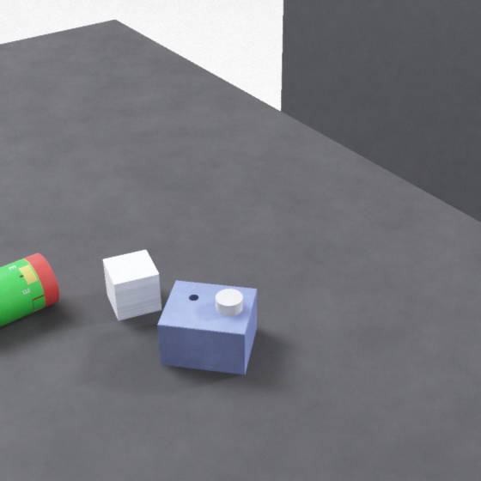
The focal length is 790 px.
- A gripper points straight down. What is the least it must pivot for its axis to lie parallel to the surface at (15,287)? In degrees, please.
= 44
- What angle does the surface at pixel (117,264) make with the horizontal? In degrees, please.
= 0
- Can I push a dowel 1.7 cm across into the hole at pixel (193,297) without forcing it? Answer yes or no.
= No.
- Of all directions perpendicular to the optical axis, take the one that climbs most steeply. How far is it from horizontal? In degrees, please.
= 56
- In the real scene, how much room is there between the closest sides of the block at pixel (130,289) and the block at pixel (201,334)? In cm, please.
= 2.2
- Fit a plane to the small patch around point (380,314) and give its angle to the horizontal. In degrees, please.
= 0
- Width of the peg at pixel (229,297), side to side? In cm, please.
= 2.4
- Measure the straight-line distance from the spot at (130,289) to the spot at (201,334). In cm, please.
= 10.2
